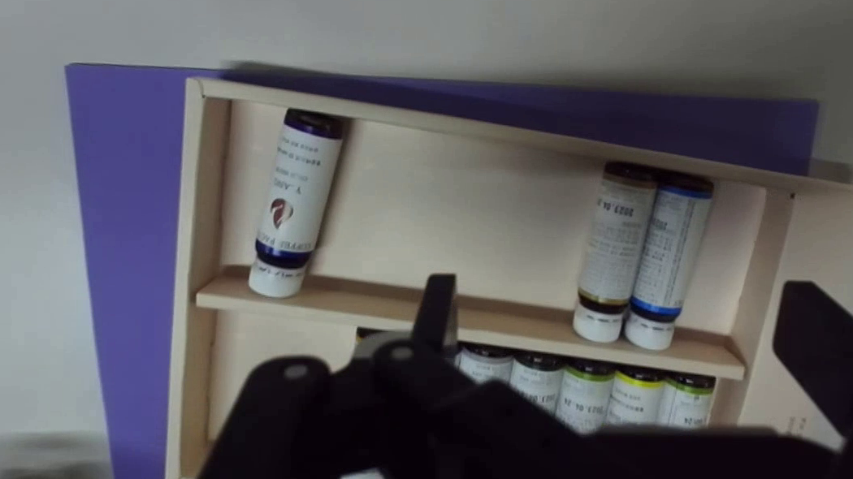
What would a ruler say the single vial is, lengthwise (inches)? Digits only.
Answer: 3
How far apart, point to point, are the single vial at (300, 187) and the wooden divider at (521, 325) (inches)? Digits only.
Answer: 4
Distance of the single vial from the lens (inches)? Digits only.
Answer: 10
